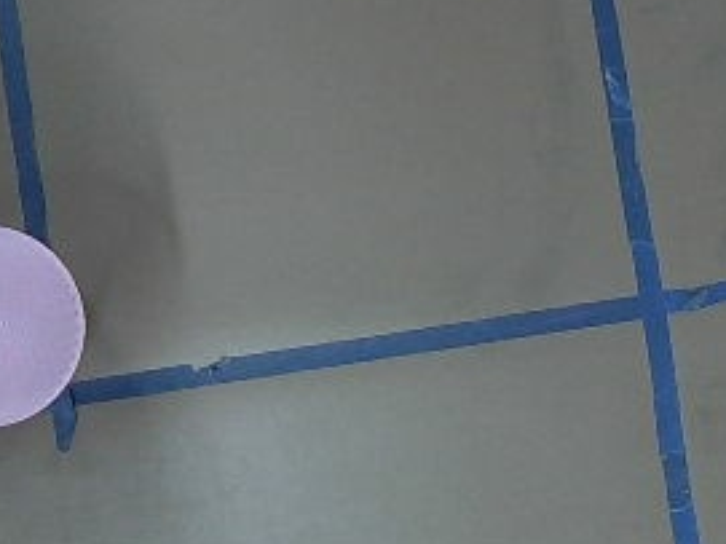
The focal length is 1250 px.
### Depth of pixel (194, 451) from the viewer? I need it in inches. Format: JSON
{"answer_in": 20.8}

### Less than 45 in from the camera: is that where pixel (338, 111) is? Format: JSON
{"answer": true}

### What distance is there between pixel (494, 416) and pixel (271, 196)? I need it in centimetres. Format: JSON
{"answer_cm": 12.8}

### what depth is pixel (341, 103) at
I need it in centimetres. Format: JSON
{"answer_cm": 51.7}

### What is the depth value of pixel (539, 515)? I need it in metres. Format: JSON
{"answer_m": 0.507}

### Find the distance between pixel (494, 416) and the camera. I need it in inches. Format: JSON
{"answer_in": 20.1}

